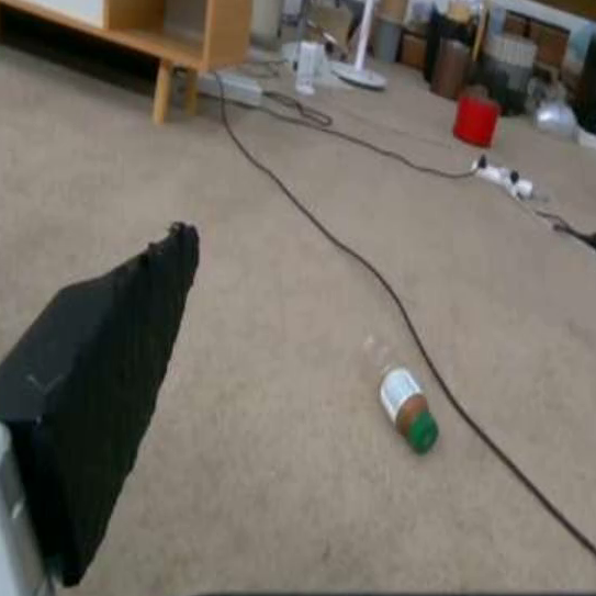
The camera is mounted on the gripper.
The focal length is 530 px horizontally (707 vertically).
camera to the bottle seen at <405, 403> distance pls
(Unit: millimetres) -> The bottle seen at <405, 403> sits about 666 mm away.
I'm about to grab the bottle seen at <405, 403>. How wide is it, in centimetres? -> Probably around 4.9 cm.
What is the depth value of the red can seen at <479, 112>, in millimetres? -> Depth: 2231 mm.
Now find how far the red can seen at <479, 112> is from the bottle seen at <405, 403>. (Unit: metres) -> The distance is about 1.708 m.
